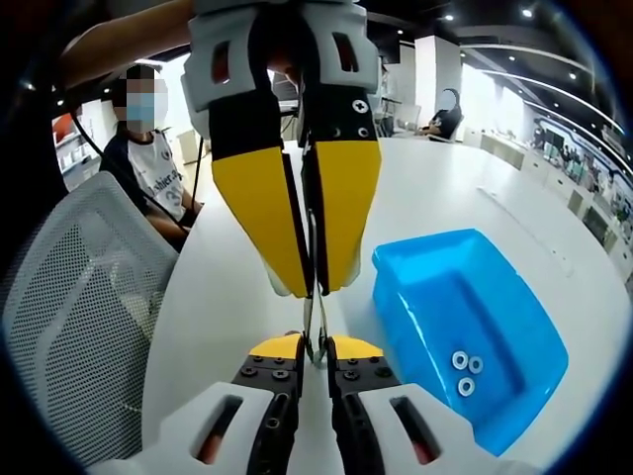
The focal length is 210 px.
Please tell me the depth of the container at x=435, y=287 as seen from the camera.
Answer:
0.174 m.
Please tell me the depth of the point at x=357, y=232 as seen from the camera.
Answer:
0.062 m.
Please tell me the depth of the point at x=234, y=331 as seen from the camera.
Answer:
0.153 m.
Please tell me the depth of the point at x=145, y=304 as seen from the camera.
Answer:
0.168 m.
